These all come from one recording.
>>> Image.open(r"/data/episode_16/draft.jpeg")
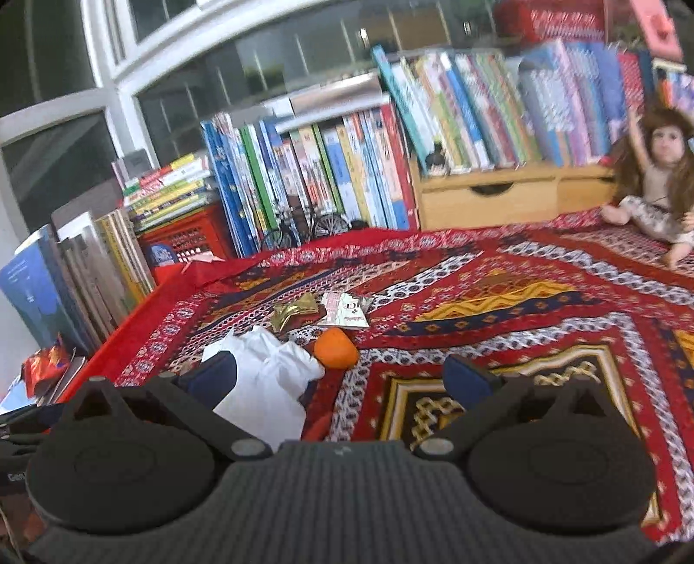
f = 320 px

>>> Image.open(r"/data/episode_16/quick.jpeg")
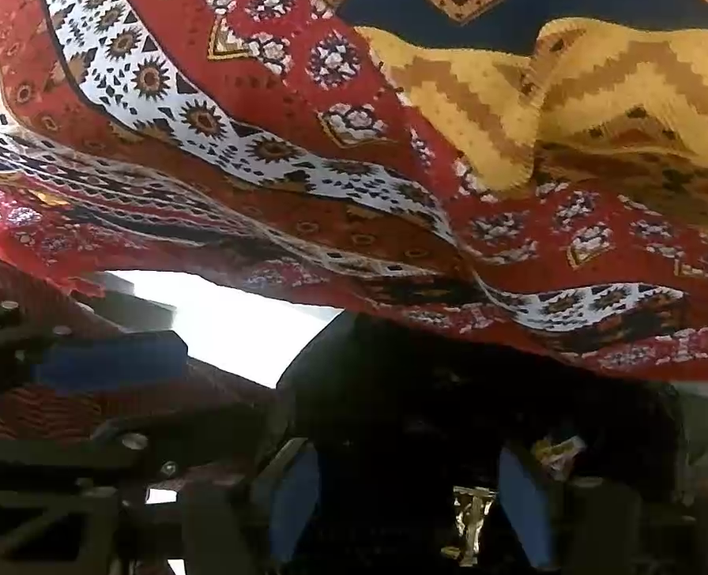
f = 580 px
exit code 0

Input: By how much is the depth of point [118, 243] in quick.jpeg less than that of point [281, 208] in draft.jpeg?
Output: 0.172 metres
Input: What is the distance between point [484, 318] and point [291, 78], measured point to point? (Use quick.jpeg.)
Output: About 0.175 metres
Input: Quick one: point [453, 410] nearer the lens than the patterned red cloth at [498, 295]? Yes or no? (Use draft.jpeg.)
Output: Yes
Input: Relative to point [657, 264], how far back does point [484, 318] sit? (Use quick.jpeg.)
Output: About 0.106 metres
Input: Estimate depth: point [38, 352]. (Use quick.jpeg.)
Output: About 0.174 metres
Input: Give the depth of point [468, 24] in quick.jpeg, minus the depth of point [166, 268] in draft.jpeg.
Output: -0.518 metres
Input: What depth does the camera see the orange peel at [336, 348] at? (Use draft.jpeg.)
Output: About 0.326 metres
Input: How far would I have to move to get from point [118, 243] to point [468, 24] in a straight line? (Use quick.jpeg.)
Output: About 0.365 metres
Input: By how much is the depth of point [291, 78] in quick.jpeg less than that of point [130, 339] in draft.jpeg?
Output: 0.284 metres
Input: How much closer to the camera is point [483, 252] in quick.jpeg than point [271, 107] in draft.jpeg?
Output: 0.515 metres
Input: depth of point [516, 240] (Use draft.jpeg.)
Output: About 0.440 metres
